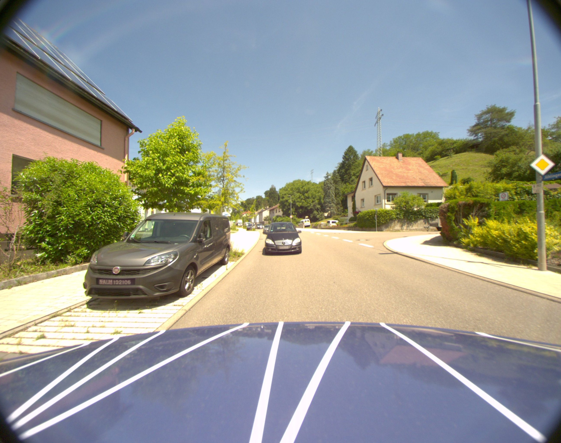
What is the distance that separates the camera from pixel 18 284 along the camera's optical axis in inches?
173

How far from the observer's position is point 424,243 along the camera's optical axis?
12073 millimetres

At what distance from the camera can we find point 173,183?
401 inches

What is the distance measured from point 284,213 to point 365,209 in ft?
108

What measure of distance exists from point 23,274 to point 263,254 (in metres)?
7.82

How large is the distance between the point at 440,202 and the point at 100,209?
3385 centimetres

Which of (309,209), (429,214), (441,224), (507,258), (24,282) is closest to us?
(24,282)

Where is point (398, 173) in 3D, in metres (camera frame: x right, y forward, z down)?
(16.41, 27.59, -7.08)

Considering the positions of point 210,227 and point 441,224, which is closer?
point 210,227

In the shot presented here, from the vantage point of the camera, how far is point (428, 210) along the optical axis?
23.3 m

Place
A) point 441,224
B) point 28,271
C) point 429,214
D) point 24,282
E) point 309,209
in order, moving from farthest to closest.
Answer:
1. point 309,209
2. point 429,214
3. point 441,224
4. point 28,271
5. point 24,282

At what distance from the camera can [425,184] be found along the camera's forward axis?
85.2 feet

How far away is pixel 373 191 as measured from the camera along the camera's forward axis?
28.3 m

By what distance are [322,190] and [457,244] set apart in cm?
5091

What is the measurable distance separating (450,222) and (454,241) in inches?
42.8

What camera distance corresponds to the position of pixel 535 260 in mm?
5750

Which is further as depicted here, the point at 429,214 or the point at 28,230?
the point at 429,214

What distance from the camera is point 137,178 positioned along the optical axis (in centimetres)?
1087

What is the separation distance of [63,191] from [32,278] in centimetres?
244

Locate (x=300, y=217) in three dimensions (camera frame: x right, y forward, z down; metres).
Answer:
(5.78, 61.16, -1.82)

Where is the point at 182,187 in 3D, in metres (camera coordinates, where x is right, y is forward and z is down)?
(-6.04, 12.03, -2.20)

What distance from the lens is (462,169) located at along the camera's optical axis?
43.8 meters

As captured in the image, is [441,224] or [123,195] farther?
[441,224]
